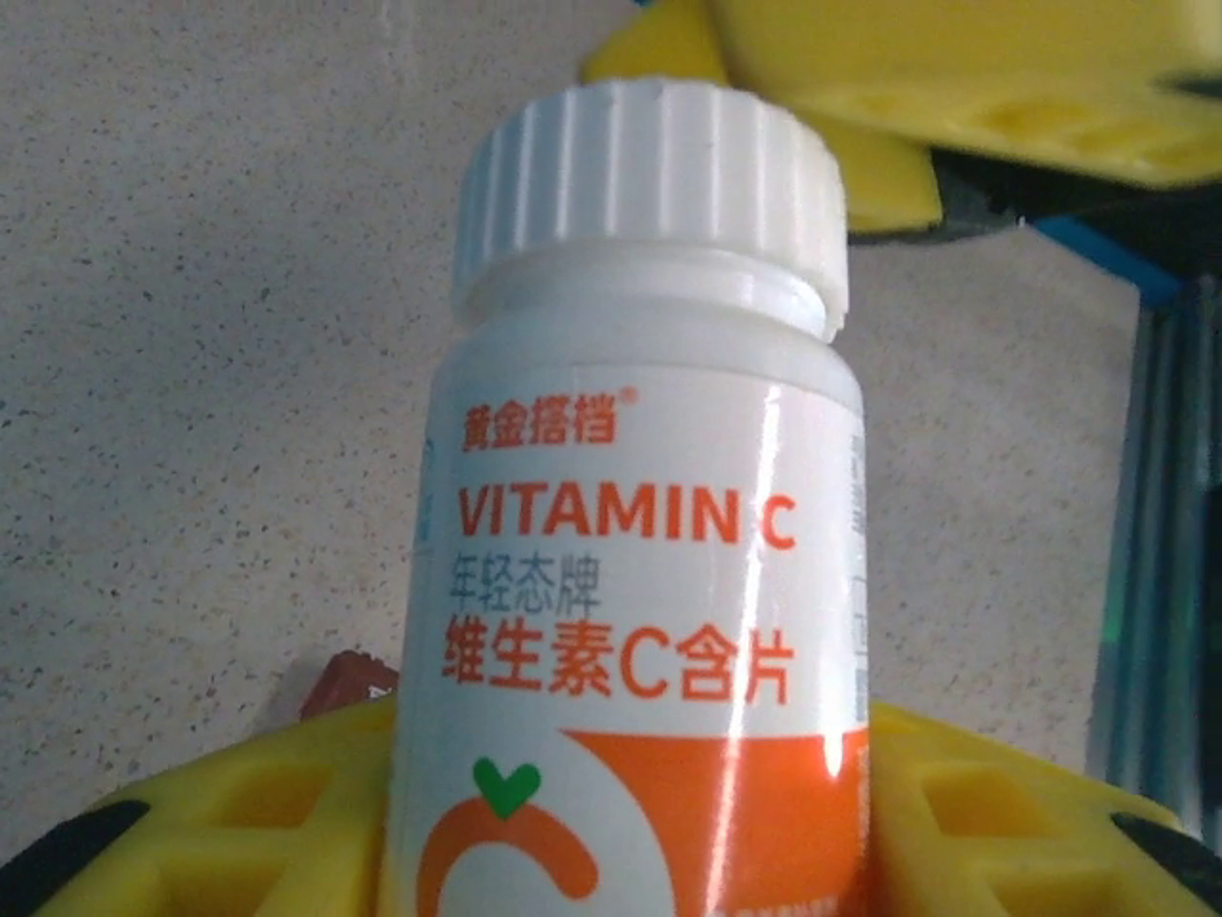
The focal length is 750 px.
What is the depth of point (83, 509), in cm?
26.8
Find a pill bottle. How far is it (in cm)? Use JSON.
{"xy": [631, 734], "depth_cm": 5.4}
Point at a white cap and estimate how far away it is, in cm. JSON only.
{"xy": [642, 161], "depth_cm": 6.3}
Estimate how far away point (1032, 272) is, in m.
0.508
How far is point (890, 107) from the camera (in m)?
0.068
